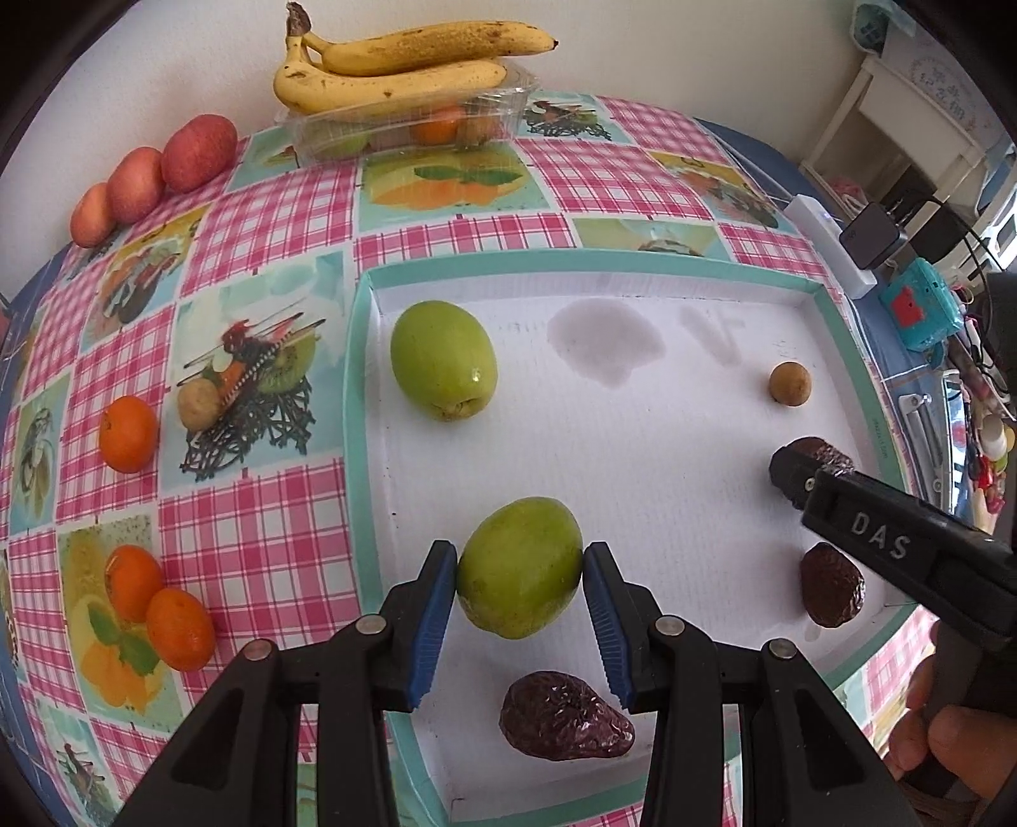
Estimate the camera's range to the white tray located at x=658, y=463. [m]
I'd estimate 0.163 m.
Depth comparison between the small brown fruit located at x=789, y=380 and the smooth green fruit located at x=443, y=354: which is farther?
The small brown fruit is the farther one.
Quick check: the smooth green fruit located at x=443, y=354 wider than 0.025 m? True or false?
True
